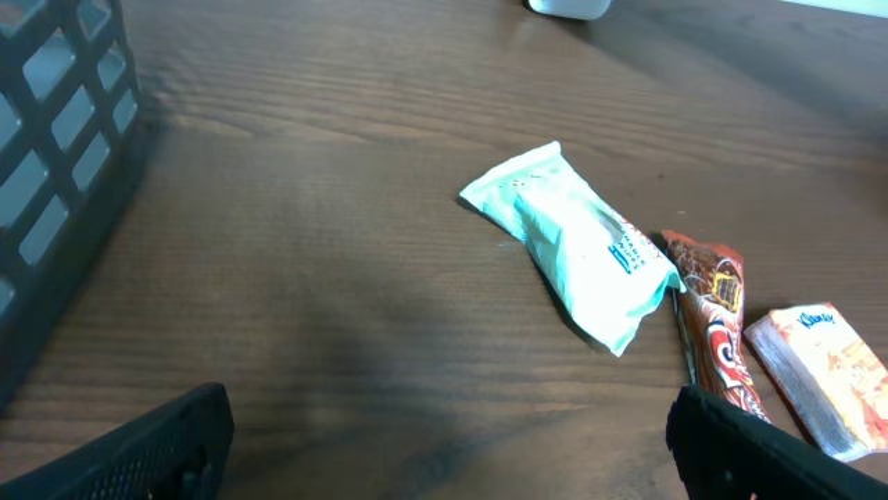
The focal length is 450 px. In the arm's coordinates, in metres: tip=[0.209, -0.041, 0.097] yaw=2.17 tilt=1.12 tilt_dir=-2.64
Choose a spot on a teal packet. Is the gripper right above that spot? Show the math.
Teal packet: at (608, 271)
Where the gripper would land: (390, 495)
Offset right in the image: about 0.099 m
Offset up in the image: about 0.099 m
Image right, in the arm's axes = (cos(yaw), sin(yaw)) = (cos(2.17), sin(2.17)) = (-0.564, 0.826)
Image up, in the arm's axes = (-sin(yaw), cos(yaw)) = (-0.826, -0.564)
Move = offset right * image right + offset up * image up = 0.099 * (-0.564, 0.826) + 0.099 * (-0.826, -0.564) = (-0.138, 0.026) m
Target = tip + move = (0.209, -0.041) + (-0.138, 0.026) = (0.071, -0.015) m
Length of the move = sqrt((-0.138)^2 + 0.026^2) = 0.140 m
Lined up (within 0.02 m)? 0.140 >= 0.02, so no
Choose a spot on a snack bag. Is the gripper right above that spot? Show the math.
Snack bag: at (711, 263)
Where the gripper would land: (390, 495)
Offset right in the image: about 0.169 m
Offset up in the image: about 0.118 m
Image right, in the arm's axes = (cos(yaw), sin(yaw)) = (cos(2.17), sin(2.17)) = (-0.564, 0.826)
Image up, in the arm's axes = (-sin(yaw), cos(yaw)) = (-0.826, -0.564)
Move = offset right * image right + offset up * image up = 0.169 * (-0.564, 0.826) + 0.118 * (-0.826, -0.564) = (-0.193, 0.073) m
Target = tip + move = (0.209, -0.041) + (-0.193, 0.073) = (0.016, 0.032) m
Length of the move = sqrt((-0.193)^2 + 0.073^2) = 0.206 m
Lined up (within 0.02 m)? 0.206 >= 0.02, so no
